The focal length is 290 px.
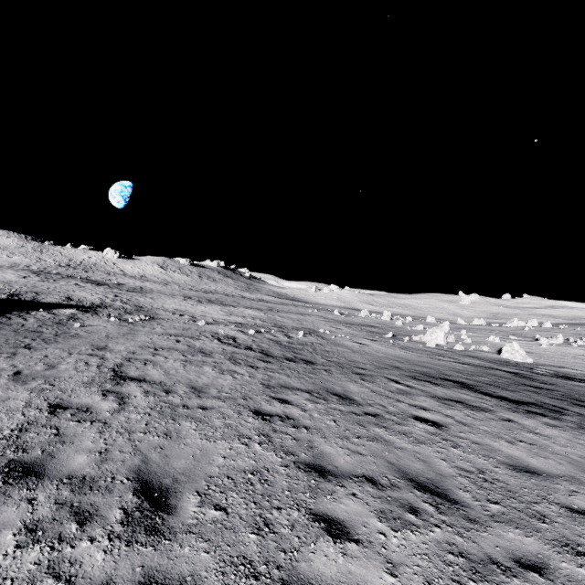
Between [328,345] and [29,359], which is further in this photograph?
[328,345]

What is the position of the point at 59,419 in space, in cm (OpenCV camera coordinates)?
(-432, 235, 543)

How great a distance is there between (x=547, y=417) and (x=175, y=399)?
10.9m

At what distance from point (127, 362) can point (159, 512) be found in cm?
705

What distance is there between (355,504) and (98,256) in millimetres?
85448

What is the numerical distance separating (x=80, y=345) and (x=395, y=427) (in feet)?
37.8

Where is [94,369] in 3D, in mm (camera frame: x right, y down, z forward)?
(-5687, 2220, 8406)

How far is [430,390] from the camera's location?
10.3 m

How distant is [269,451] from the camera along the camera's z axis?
5184 millimetres

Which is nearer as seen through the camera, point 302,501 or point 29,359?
point 302,501

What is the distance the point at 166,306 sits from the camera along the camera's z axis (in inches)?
1104

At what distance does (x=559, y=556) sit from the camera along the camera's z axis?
3.61 meters

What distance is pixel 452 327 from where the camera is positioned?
40750 mm

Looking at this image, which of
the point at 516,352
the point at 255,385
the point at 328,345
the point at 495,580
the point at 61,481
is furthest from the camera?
the point at 516,352

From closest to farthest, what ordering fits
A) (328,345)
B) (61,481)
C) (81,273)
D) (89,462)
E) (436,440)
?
(61,481) < (89,462) < (436,440) < (328,345) < (81,273)

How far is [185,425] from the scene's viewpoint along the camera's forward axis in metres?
5.75

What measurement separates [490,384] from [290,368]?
28.6 ft

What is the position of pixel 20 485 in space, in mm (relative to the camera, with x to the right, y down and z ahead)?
(-3435, 2442, 3695)

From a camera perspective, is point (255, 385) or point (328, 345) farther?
point (328, 345)

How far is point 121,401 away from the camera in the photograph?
6488 millimetres

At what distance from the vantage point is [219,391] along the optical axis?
781cm

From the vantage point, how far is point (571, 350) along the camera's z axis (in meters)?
26.3

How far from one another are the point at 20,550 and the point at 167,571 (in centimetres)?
147
